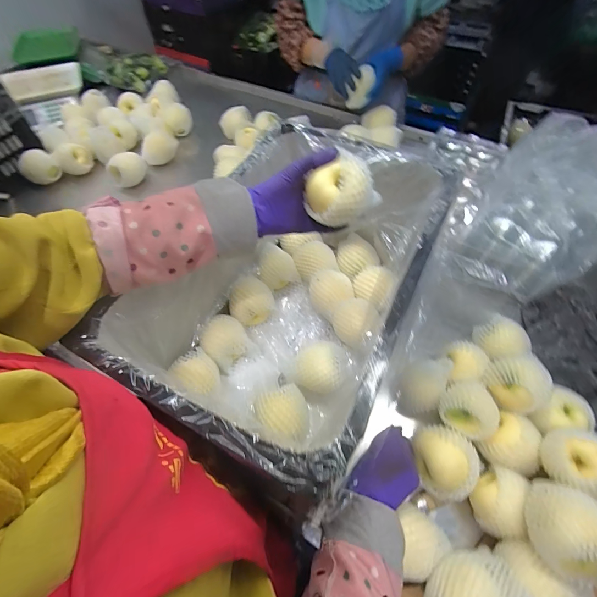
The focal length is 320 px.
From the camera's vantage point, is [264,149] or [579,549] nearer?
[579,549]

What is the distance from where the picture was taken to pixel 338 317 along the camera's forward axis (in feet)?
1.95

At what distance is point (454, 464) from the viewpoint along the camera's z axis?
44.7cm

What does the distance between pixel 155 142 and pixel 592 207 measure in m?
1.10

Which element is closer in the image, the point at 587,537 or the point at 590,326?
the point at 587,537

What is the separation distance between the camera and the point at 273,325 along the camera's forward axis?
63.0 centimetres

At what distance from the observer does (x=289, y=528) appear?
0.47m

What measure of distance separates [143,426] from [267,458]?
10.9 centimetres

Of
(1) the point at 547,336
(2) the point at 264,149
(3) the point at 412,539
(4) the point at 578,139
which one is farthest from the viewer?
(4) the point at 578,139

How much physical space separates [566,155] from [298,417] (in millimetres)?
818

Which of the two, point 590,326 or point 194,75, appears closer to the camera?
point 590,326

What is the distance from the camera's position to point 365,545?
0.34 m

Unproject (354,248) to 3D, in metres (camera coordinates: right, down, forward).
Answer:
(0.115, -0.101, 0.654)

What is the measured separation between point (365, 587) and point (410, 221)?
1.565 feet

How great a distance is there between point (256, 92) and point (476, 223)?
36.41 inches

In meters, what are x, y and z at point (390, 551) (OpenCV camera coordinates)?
(0.100, 0.277, 0.351)

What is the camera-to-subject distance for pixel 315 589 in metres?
0.33

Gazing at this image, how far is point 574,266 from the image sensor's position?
0.61m

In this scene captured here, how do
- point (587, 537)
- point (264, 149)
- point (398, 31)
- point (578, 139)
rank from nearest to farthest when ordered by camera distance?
1. point (587, 537)
2. point (264, 149)
3. point (578, 139)
4. point (398, 31)

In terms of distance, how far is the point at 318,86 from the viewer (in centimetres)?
109.5

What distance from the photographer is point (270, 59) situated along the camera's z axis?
60.95 inches

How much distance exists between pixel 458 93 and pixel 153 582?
2.23 metres

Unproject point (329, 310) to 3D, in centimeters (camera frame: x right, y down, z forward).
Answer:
(5.8, 2.2, 61.0)
